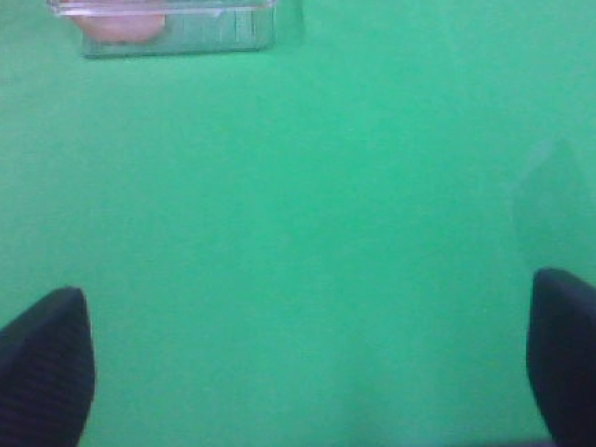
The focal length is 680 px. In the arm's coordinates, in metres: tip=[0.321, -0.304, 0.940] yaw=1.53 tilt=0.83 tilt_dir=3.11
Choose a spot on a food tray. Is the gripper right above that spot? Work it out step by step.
Food tray: at (169, 8)
Where the gripper would land: (292, 431)
Gap right in the picture ≈ -0.071 m
Gap up in the picture ≈ 0.226 m
Picture right, in the arm's axes = (cos(yaw), sin(yaw)) = (cos(1.53), sin(1.53)) = (0.041, 0.999)
Picture up, in the arm's axes = (-sin(yaw), cos(yaw)) = (-0.999, 0.041)
Move = gap right × picture right + gap up × picture up = -0.071 × (0.041, 0.999) + 0.226 × (-0.999, 0.041) = (-0.229, -0.062) m
Goal = tip + move = (0.321, -0.304) + (-0.229, -0.062) = (0.092, -0.366) m
Length of the move = √((-0.229)² + (-0.062)²) = 0.237 m
Lined up (within 0.02 m)? 0.237 ≥ 0.02, so no
